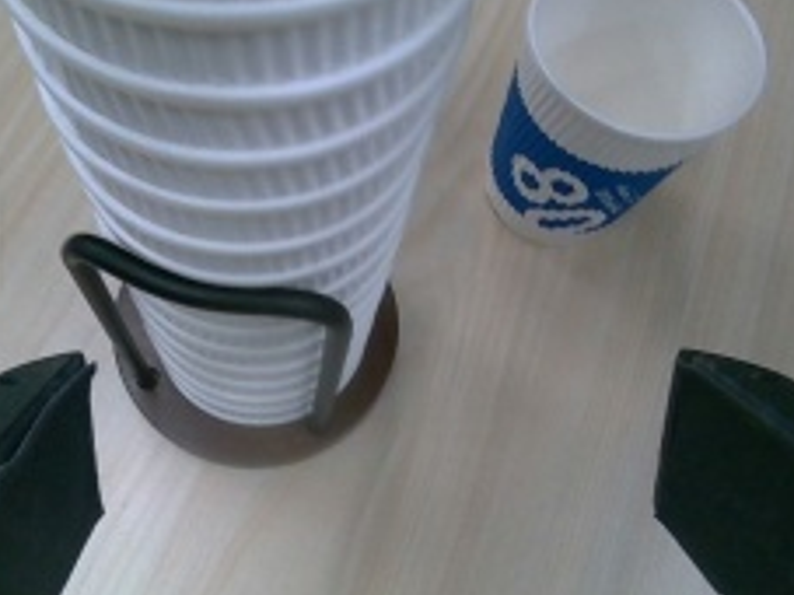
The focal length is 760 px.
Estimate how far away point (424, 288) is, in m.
0.309
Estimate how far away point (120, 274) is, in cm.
16.4
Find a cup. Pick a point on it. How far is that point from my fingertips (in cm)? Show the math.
Where the fingertips would meet: at (369, 396), depth: about 11.4 cm
Cup: at (641, 64), depth: about 28.0 cm
Ahead = object depth - fingertip depth = 28.0 - 11.4 = 16.6 cm
Right of the fingertips: about 11.5 cm
Down from the fingertips: about -11.2 cm
Straight-line distance = sqrt(ahead^2 + right^2 + down^2) = sqrt(16.6^2 + 11.5^2 + (-11.2)^2) = 23.1 cm
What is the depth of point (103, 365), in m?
0.289
